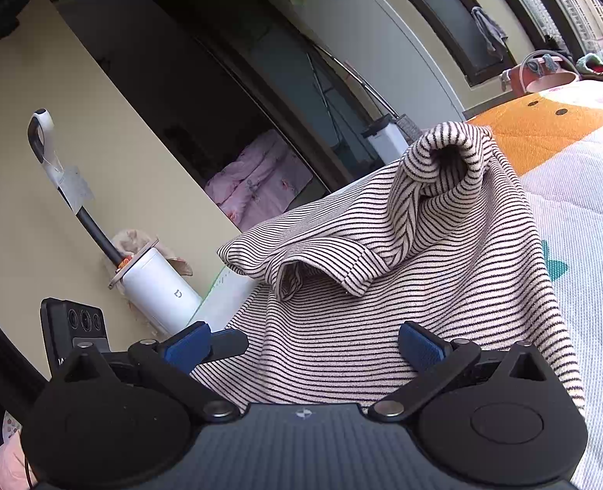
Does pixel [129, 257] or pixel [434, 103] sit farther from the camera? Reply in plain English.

Farther: pixel [434, 103]

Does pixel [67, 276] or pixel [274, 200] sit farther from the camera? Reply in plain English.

Farther: pixel [274, 200]

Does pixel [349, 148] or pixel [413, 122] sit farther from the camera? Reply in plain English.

Farther: pixel [349, 148]

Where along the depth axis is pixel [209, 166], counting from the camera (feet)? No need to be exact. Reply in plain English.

About 7 ft from the camera.

